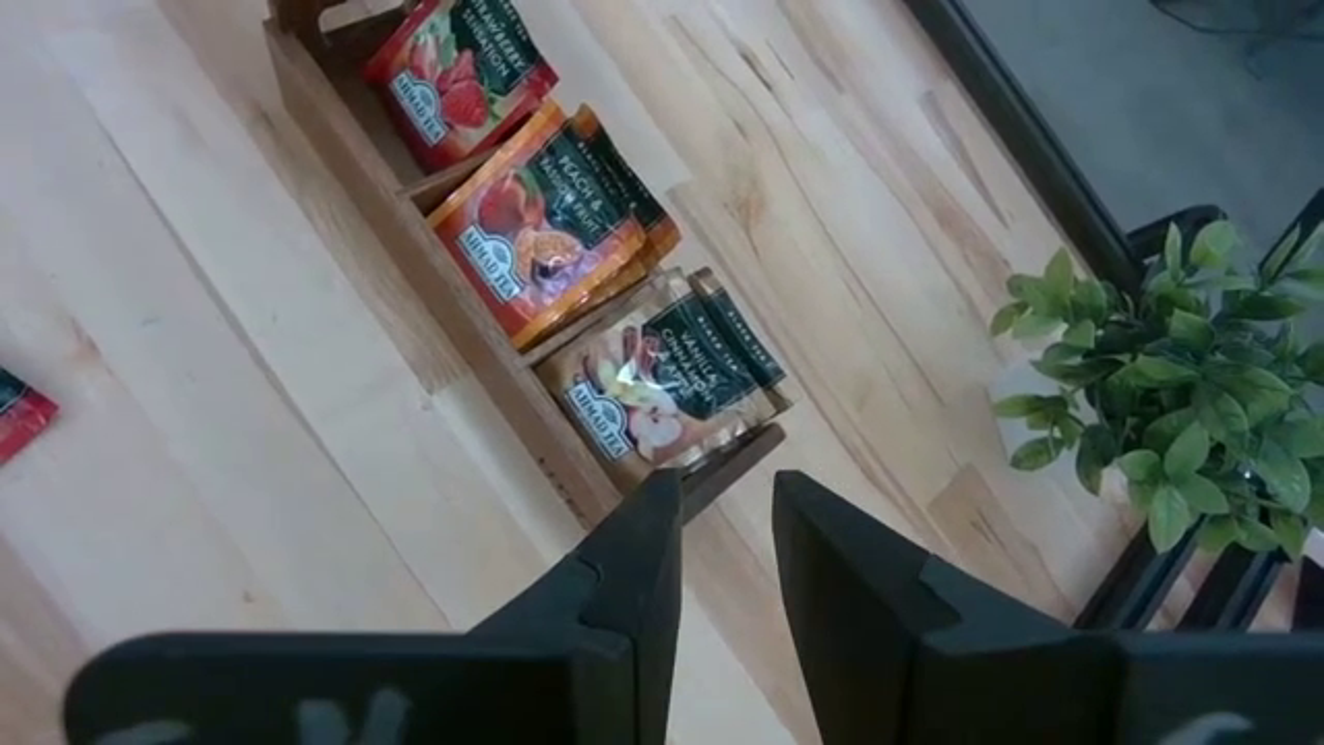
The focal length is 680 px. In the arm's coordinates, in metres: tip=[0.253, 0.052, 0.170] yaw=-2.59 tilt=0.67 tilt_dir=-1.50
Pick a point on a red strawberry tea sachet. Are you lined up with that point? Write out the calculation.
Red strawberry tea sachet: at (462, 75)
Going straight down, the gripper lands at: (532, 514)
Offset right in the picture ≈ -0.044 m
Offset up in the picture ≈ 0.174 m
Picture right, in the arm's axes = (cos(yaw), sin(yaw)) = (cos(-2.59), sin(-2.59)) = (-0.852, -0.524)
Picture up, in the arm's axes = (-sin(yaw), cos(yaw)) = (0.524, -0.852)
Move = offset right × picture right + offset up × picture up = -0.044 × (-0.852, -0.524) + 0.174 × (0.524, -0.852) = (0.129, -0.125) m
Goal = tip + move = (0.253, 0.052) + (0.129, -0.125) = (0.382, -0.073) m
Length of the move = √(0.129² + (-0.125)²) = 0.180 m
Lined up (within 0.02 m)? 0.180 ≥ 0.02, so no
